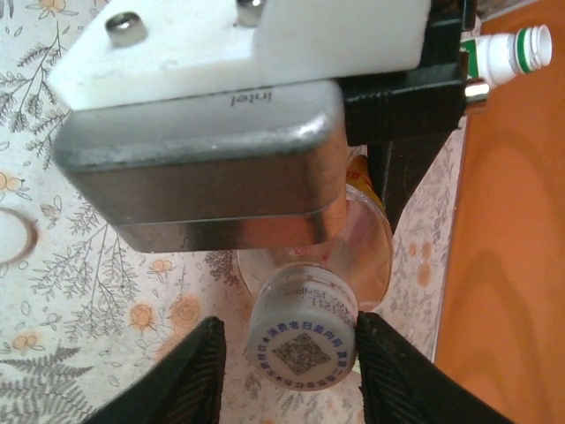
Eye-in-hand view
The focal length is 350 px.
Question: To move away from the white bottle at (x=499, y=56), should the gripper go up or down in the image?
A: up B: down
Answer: B

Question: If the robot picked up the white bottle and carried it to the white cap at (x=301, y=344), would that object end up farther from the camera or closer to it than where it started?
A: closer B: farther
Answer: A

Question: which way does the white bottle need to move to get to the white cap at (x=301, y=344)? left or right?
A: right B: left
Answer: B

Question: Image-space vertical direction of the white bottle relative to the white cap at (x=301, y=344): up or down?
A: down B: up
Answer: B

